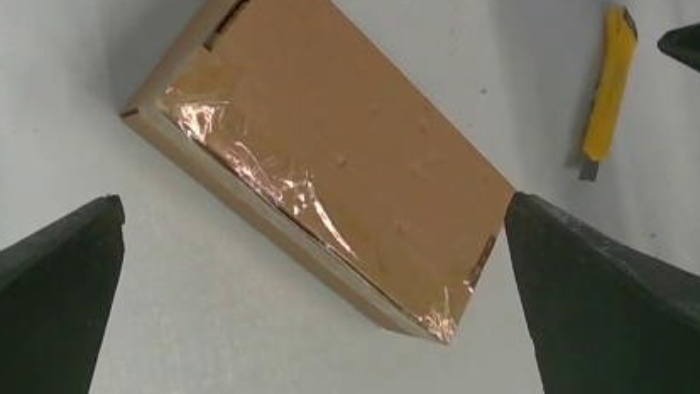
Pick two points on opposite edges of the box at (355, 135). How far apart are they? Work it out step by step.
Real size: about 9.8 cm
Edge pixels: (272, 238), (404, 76)
Apparent size = sqrt((404 - 272)^2 + (238 - 76)^2) = 209 px
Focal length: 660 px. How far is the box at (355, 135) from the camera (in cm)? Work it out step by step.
Distance = focal length * real size / apparent size = 660 * 9.8 / 209 = 30.9 cm
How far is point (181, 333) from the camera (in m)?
0.293
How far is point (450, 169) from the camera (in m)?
0.324
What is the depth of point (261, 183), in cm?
26.8
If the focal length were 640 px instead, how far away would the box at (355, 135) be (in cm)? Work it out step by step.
Distance = focal length * real size / apparent size = 640 * 9.8 / 209 = 30.0 cm
